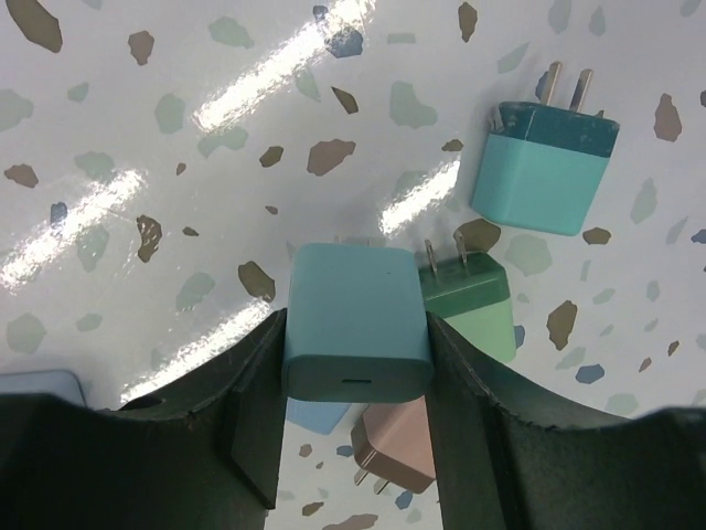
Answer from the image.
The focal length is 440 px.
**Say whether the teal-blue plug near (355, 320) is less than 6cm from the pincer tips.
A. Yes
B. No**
A

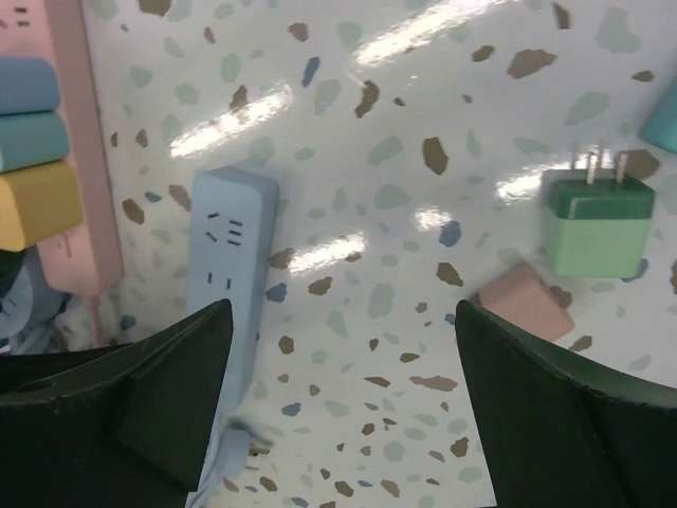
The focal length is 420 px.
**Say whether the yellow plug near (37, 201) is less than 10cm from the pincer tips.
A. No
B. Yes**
A

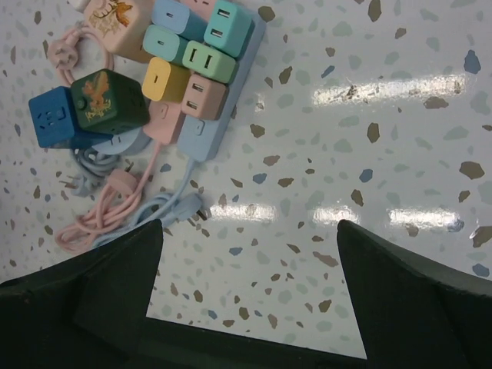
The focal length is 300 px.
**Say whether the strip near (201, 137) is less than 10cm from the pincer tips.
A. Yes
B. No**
B

